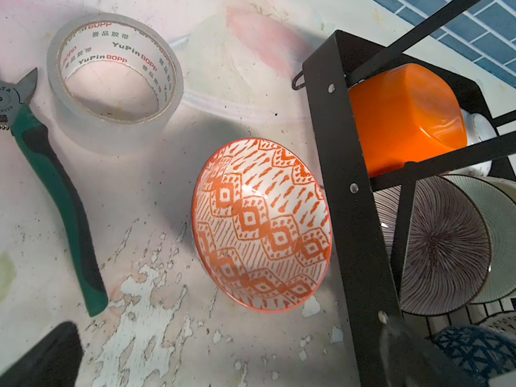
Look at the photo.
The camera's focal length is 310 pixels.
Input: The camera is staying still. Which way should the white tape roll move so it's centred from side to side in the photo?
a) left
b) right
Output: b) right
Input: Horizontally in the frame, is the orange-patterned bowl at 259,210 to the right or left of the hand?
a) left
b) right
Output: b) right
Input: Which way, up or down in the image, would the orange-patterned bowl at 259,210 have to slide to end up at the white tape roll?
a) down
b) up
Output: b) up
